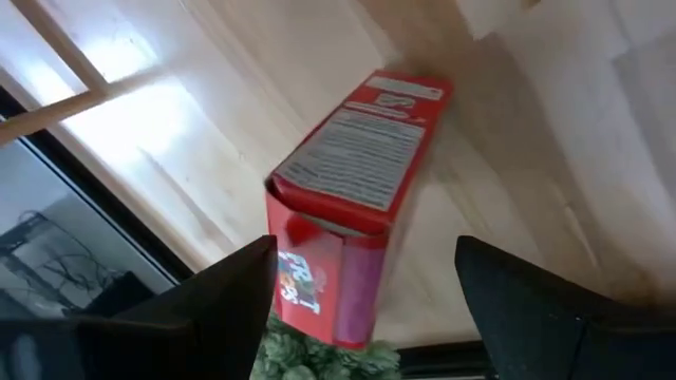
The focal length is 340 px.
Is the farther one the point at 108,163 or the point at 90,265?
the point at 90,265

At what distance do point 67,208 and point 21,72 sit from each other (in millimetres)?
2324

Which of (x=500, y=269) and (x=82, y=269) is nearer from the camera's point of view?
(x=500, y=269)

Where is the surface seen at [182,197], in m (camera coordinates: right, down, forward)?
(-0.154, 0.005, 0.332)

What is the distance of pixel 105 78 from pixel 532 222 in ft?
1.104

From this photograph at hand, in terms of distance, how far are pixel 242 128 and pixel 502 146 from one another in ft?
0.581

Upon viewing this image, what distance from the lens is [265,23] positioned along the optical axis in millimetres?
203

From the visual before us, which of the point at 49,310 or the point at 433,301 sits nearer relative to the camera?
the point at 433,301

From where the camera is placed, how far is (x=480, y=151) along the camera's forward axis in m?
0.198

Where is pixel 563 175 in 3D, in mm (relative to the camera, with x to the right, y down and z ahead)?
(124, -9, 188)

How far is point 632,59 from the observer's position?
15.0cm

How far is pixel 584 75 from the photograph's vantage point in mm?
159

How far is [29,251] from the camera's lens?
7.918ft

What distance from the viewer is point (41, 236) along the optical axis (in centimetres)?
243.4

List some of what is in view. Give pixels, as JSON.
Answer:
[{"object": "red cereal box", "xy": [354, 190]}]

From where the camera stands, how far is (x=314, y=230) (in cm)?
10.8

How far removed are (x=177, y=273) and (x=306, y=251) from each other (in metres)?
0.342

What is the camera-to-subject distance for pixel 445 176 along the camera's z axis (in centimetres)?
21.6
